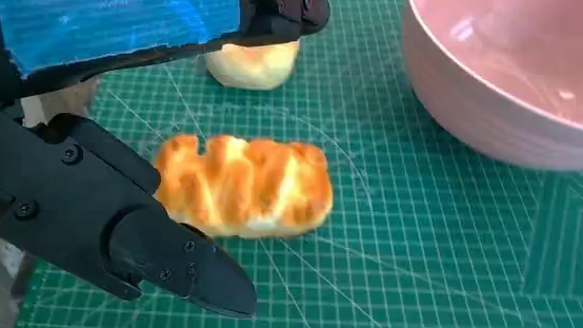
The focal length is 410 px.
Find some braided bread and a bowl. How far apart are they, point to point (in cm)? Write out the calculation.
Braided bread: at (246, 186), depth ~ 23.6 cm
Bowl: at (499, 45), depth ~ 34.7 cm
Difference in the image plane ~ 23.6 cm
Depth difference = 34.7 - 23.6 = 11.1 cm
Straight-line distance = sqrt(difference in the image plane**2 + depth difference**2) = sqrt(23.6**2 + 11.1**2) = 26.1 cm
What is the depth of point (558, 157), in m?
0.227
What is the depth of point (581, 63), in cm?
31.7
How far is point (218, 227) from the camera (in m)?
0.234
